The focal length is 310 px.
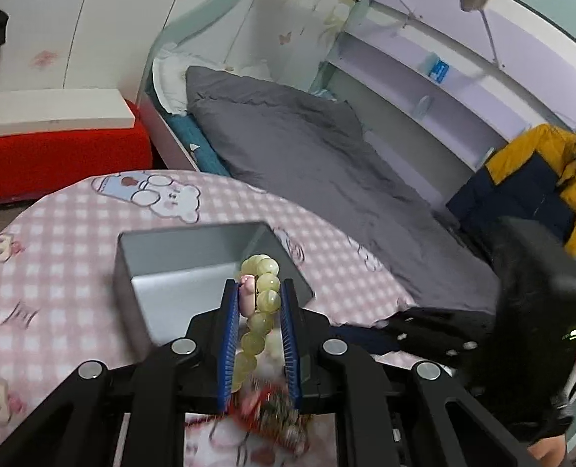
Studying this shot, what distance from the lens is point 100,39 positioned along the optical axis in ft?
2.927

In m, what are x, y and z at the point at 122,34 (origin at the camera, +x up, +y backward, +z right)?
(0.824, -0.944, -0.673)

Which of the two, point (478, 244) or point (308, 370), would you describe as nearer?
point (308, 370)

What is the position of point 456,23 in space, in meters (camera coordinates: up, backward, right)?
(1.129, -1.218, 0.976)

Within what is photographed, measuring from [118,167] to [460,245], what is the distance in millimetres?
1489

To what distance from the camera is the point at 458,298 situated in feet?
2.971

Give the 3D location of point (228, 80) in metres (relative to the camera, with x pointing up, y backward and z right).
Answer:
(0.649, -1.172, -0.243)

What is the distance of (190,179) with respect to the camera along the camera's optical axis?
38.6 centimetres

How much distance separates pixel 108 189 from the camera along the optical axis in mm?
303

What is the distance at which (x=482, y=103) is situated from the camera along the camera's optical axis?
4.121 feet

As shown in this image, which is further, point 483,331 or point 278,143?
point 278,143

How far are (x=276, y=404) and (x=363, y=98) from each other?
1.890m

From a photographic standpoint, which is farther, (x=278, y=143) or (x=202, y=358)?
(x=278, y=143)

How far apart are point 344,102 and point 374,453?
6.388ft

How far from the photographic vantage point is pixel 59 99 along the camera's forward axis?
859 mm

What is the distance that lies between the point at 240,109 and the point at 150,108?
1.307ft

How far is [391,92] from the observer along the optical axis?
157.5cm

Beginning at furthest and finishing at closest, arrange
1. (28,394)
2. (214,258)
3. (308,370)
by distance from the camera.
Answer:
(214,258) > (28,394) > (308,370)

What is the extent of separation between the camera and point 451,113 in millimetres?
1372

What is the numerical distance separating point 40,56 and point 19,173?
1.625 ft

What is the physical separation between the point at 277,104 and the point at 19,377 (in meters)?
1.383

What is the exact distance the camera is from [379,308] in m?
0.388

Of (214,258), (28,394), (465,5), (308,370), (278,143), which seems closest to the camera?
(308,370)
